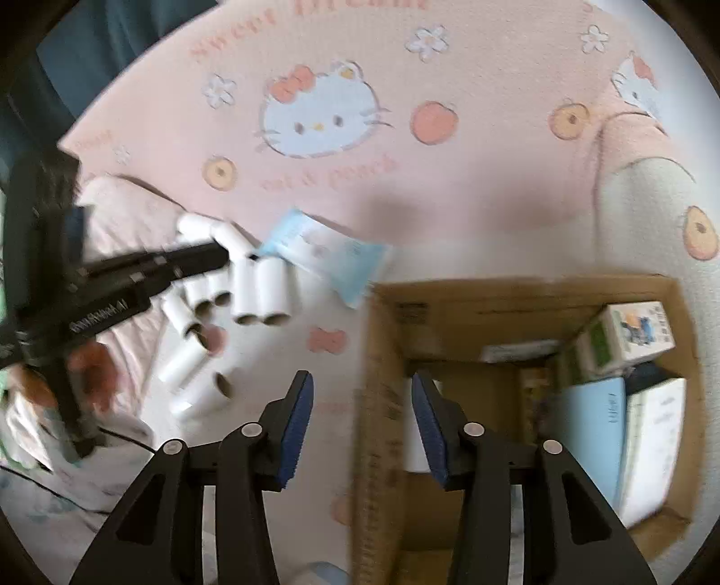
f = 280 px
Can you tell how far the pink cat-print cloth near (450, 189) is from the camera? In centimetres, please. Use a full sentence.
From where the picture was taken, the pink cat-print cloth near (450, 189) is about 38.0 centimeters away.
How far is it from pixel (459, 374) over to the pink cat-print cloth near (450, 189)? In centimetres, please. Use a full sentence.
The vector from pixel (459, 374) to the pink cat-print cloth near (450, 189) has a length of 26.9 centimeters.
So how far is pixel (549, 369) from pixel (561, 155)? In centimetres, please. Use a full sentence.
The distance from pixel (549, 369) to pixel (561, 155) is 31.4 centimeters.
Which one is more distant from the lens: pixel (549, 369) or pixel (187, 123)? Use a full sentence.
Comparing pixel (187, 123) and pixel (549, 369), the more distant object is pixel (187, 123).
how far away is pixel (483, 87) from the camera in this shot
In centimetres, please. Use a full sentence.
Measured from the camera, pixel (483, 87) is 26.2 centimeters away.
